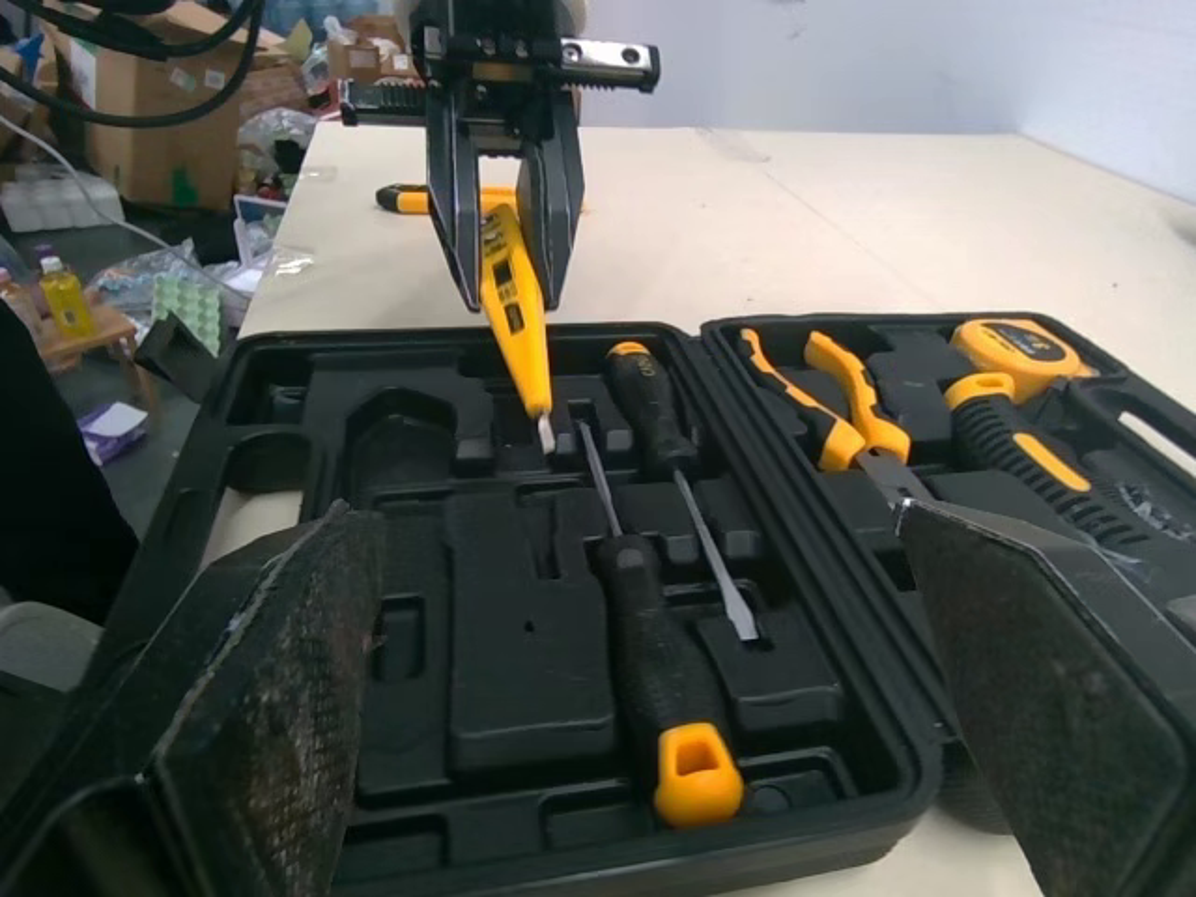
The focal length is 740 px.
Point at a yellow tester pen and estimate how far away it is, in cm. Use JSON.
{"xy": [512, 299], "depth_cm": 24.2}
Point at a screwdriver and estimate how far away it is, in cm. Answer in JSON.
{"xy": [666, 683], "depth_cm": 18.1}
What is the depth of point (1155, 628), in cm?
6.2
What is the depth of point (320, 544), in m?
0.080
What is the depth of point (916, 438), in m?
0.280
